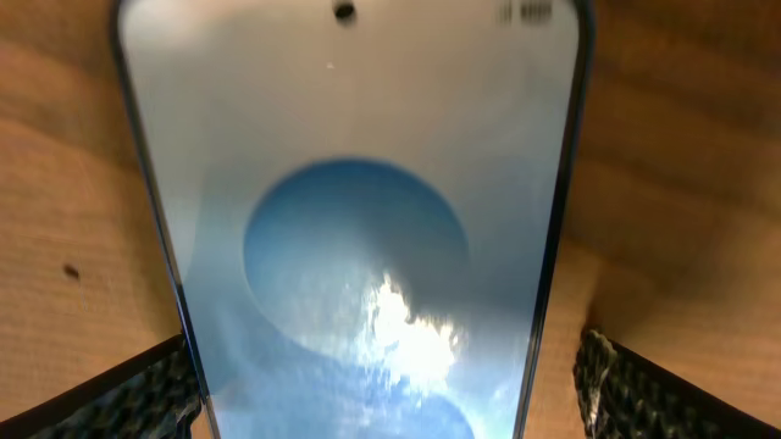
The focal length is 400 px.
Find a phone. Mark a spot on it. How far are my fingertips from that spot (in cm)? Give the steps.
Where the fingertips would meet: at (390, 360), depth ≈ 9.5 cm
Phone: at (356, 123), depth ≈ 6.8 cm
Forward = object depth - fingertip depth = 6.8 - 9.5 = -2.7 cm
Right of the fingertips ≈ -0.5 cm
Down from the fingertips ≈ -5.0 cm
Straight-line distance = sqrt(forward^2 + right^2 + down^2) = sqrt((-2.7)^2 + (-0.5)^2 + (-5.0)^2) = 5.7 cm
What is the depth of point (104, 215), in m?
0.080
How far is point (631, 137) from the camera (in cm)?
7.3
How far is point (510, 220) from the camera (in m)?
0.076
